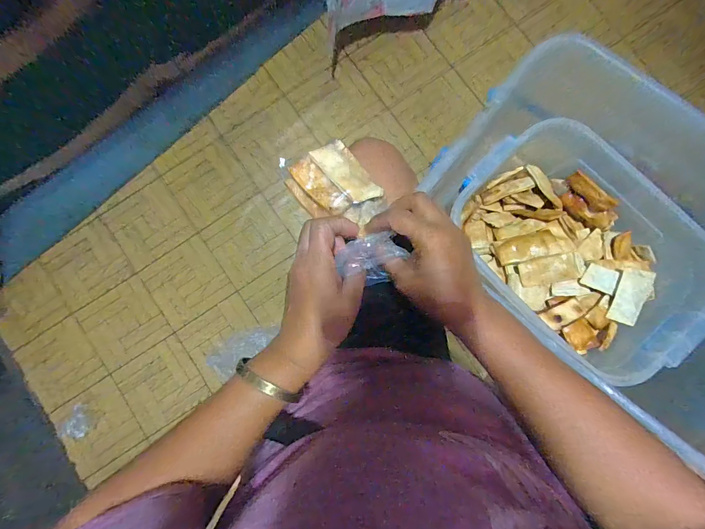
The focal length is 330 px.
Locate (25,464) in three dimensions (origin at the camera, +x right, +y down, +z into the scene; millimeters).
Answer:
(-928, 567, 945)

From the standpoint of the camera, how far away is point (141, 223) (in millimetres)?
931

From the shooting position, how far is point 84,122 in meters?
0.903

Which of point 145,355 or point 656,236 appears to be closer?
point 656,236

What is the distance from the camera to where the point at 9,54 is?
71.3cm

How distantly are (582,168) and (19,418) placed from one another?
5.015ft

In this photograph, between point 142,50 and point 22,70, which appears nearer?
point 22,70

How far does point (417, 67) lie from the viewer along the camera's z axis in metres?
0.952

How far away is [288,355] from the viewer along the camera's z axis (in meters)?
0.274

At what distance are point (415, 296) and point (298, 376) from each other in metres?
0.122

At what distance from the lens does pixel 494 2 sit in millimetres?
994

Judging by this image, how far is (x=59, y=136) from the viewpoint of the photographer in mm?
881

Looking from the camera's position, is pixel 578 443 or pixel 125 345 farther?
pixel 125 345

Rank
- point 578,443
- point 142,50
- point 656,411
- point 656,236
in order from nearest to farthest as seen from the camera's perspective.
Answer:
1. point 578,443
2. point 656,411
3. point 656,236
4. point 142,50

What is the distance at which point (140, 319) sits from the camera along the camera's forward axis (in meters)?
0.929

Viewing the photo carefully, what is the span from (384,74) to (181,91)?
619 millimetres

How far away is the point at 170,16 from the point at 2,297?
35.95 inches

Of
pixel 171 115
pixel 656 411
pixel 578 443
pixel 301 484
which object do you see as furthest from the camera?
pixel 171 115

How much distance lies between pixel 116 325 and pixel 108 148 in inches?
20.48

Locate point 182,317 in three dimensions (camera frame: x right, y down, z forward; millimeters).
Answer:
(-475, 147, 929)

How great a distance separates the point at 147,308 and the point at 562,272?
99.5 centimetres

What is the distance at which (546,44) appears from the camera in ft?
1.362

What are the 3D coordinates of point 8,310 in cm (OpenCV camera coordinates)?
(-97.2, 12.9, 94.1)
